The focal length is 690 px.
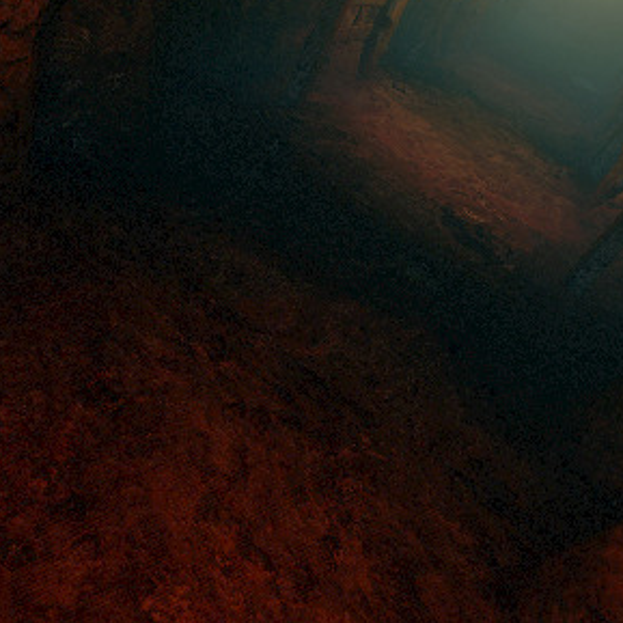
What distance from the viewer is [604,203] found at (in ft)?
34.3

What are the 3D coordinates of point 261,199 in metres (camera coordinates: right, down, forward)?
(-0.50, -1.09, 6.52)

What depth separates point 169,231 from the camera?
536cm

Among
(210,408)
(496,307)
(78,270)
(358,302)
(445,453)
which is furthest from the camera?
(496,307)

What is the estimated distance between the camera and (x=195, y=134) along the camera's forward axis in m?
7.13

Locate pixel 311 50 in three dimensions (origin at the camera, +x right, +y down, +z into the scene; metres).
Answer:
(-0.03, -3.34, 8.59)

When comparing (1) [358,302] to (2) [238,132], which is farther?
(2) [238,132]

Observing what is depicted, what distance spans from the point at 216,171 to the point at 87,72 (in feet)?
6.06

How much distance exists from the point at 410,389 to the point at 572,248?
538 cm

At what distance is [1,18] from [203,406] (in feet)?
8.78

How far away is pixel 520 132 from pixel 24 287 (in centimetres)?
1097

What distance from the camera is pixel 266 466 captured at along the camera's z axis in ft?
13.2

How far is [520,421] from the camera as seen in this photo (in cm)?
553

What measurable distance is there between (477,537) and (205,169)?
4160 mm

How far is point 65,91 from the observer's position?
17.2 feet

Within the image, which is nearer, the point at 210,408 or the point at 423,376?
the point at 210,408

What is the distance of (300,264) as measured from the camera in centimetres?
608

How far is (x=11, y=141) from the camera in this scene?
170 inches

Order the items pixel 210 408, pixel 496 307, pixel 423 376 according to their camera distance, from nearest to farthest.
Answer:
pixel 210 408 → pixel 423 376 → pixel 496 307

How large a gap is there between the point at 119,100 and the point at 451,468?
3808 mm

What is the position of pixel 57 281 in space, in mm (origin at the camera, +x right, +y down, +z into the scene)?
(-1665, -206, 4323)

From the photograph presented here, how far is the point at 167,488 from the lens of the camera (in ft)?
11.6

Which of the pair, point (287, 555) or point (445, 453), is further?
point (445, 453)
